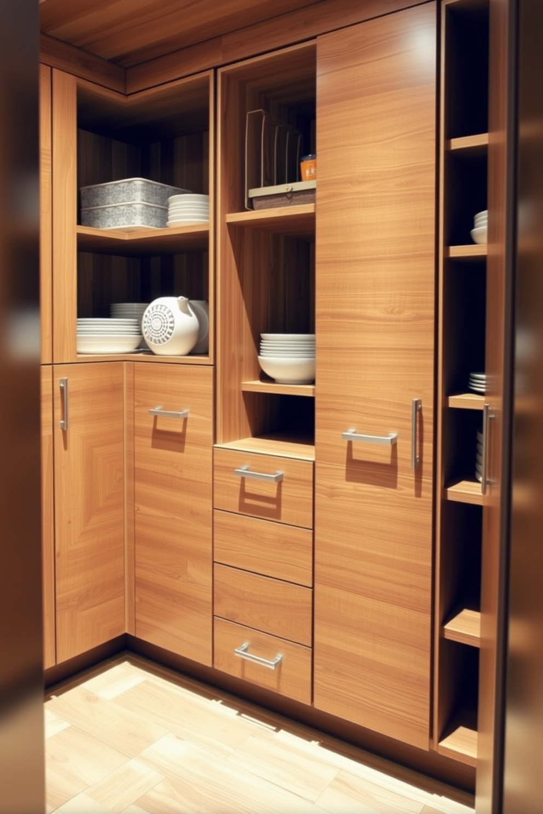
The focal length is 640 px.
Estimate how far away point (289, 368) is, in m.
1.93
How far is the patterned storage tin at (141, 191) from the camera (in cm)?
217.2
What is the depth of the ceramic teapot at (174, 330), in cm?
208.6
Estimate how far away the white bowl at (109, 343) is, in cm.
217.0
